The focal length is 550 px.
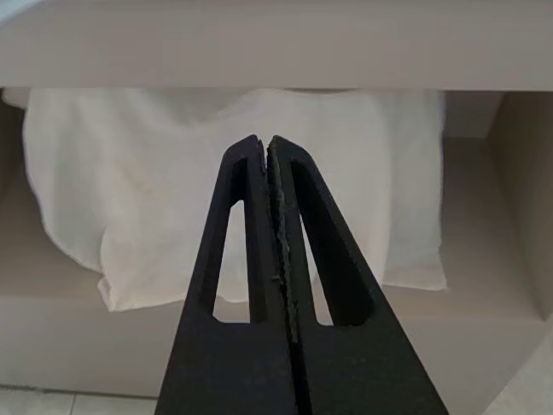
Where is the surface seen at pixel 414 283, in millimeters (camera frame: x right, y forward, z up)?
(187, 786, -104)

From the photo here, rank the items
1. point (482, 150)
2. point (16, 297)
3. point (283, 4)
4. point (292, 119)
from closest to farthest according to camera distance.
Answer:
point (283, 4) → point (292, 119) → point (16, 297) → point (482, 150)

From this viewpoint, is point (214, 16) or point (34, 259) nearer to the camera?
point (214, 16)

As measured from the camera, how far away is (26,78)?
1.476ft

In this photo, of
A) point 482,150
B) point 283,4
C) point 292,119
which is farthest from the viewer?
point 482,150

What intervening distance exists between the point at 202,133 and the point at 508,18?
0.343 m

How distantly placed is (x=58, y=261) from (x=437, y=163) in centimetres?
55.2

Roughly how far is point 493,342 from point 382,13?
58.4cm

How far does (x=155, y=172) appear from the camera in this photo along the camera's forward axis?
670mm

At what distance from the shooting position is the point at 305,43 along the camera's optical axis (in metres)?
0.418

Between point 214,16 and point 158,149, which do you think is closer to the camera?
point 214,16

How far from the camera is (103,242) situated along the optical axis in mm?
759

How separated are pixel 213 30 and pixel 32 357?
0.764 meters

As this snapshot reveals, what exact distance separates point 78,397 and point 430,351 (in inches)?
26.59

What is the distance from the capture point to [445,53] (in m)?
0.427

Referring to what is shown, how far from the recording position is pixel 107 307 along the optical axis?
0.776 m

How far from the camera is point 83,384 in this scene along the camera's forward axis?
1019mm

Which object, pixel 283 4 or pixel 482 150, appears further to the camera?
pixel 482 150

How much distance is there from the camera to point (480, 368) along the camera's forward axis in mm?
897

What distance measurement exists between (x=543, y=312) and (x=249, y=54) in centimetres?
57.1

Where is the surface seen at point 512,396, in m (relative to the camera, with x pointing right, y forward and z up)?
(0.456, 1.142, -0.368)

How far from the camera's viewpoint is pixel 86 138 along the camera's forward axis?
0.640 meters

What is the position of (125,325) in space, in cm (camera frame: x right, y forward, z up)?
(-22.7, 81.8, -17.7)
